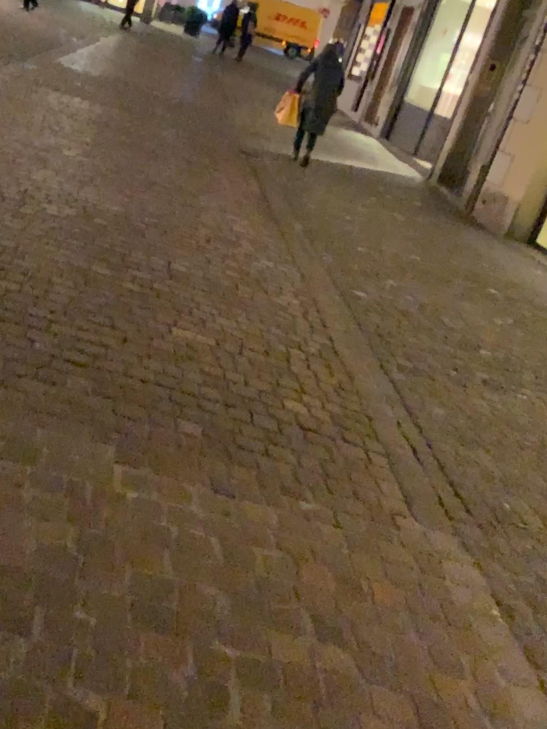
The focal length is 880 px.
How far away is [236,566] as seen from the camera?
2.33 m

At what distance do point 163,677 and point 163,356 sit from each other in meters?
1.79

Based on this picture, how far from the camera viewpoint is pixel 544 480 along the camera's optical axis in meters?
3.69

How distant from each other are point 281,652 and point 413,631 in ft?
1.49

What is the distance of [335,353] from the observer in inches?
171

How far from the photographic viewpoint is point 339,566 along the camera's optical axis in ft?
8.27

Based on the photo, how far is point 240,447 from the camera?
9.88 feet

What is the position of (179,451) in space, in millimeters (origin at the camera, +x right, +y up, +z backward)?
(-302, -279, -2809)

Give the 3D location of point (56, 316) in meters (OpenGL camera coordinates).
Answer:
(-0.87, 0.19, -3.46)

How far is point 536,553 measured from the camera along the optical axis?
9.99 ft

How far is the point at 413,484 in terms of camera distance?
326 cm

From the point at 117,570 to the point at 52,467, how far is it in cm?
44

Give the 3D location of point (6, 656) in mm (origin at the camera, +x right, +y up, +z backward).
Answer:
(-530, -582, -1737)

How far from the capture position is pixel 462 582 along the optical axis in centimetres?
270

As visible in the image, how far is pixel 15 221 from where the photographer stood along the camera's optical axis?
4.39 metres
